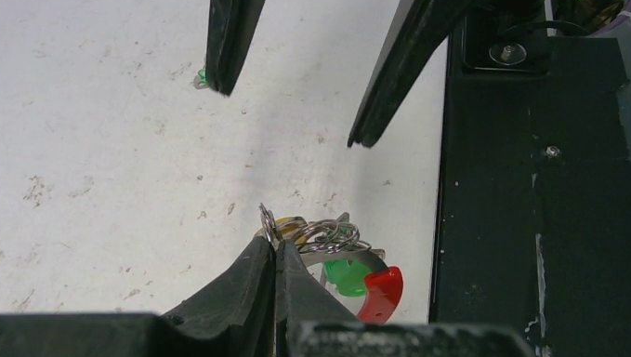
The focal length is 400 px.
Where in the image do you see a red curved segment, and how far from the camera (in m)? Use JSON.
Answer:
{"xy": [382, 292], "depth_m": 0.186}

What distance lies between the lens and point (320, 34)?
42.5cm

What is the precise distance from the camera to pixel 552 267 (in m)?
0.270

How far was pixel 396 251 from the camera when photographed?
28.7 centimetres

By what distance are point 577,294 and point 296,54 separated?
1.022ft

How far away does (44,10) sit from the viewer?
1.702 feet

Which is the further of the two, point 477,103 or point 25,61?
point 25,61

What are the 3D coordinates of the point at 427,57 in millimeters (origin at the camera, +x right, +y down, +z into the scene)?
(32, -35, 119)

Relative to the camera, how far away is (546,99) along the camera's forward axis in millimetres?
345

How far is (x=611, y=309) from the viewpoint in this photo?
252mm

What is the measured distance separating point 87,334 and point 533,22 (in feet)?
1.413

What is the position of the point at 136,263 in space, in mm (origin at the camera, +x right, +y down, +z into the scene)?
(-140, 66, 302)

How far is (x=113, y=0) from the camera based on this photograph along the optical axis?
510 mm

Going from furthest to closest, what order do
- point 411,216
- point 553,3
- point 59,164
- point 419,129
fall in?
point 553,3 > point 59,164 > point 419,129 > point 411,216

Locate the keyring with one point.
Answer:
[322,236]

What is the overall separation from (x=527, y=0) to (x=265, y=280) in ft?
1.270

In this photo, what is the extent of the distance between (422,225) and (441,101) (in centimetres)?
12.2

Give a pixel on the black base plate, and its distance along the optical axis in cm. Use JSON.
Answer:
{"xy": [538, 252], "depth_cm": 27.6}

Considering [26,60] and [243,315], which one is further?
[26,60]

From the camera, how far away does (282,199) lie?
1.051 ft
